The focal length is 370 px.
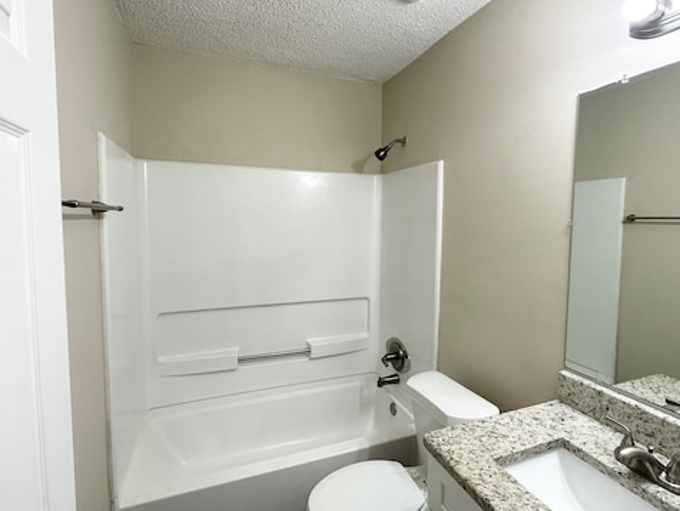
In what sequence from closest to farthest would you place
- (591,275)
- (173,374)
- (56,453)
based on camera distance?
1. (56,453)
2. (591,275)
3. (173,374)

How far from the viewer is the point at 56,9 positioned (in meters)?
0.99

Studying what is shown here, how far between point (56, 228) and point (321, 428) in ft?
7.02

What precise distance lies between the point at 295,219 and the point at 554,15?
164 cm

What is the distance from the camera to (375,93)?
2431 millimetres

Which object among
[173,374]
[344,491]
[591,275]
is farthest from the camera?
[173,374]

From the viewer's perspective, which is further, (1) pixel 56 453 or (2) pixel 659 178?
(2) pixel 659 178

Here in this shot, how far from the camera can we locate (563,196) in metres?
1.22

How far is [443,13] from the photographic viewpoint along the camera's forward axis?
1.56 m

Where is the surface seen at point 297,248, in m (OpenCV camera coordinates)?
(-0.26, -0.05, 2.35)

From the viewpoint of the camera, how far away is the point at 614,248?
1093 mm

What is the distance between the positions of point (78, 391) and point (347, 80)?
2128 mm

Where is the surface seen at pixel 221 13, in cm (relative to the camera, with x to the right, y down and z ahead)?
(-53, -109, 165)

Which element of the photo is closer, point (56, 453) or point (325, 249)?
point (56, 453)

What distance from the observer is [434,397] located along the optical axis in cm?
150

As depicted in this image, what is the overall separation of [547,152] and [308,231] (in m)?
1.46

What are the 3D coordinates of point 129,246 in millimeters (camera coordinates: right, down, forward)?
(-1014, -46, 1846)

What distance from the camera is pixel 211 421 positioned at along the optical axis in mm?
2227

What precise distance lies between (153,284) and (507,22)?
214 cm

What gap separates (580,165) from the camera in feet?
3.78

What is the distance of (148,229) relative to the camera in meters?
2.08

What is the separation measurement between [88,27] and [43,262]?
1077mm

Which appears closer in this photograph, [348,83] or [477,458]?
[477,458]
